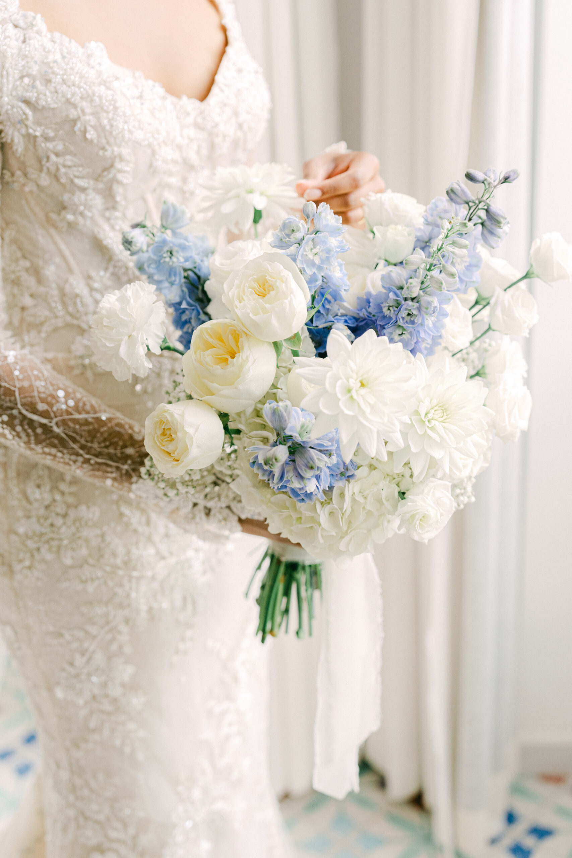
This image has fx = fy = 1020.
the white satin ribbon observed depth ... 89 cm
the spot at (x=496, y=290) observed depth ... 79 cm
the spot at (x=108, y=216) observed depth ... 93 cm
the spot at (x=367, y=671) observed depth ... 92 cm
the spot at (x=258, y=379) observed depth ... 65 cm
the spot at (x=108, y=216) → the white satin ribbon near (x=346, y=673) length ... 46 cm
